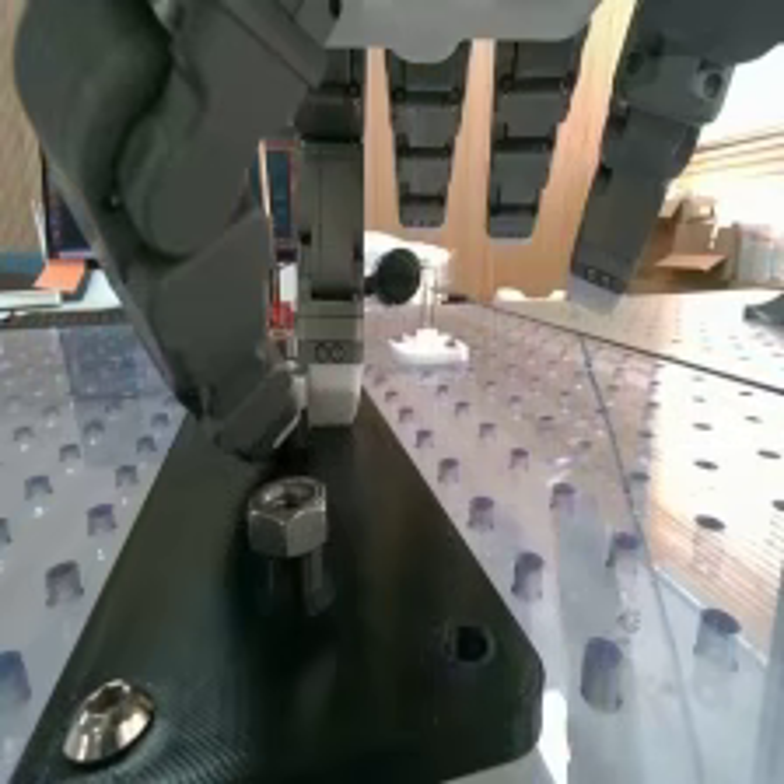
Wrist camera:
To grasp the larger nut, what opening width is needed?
0.5 inches
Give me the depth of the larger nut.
3.0 inches
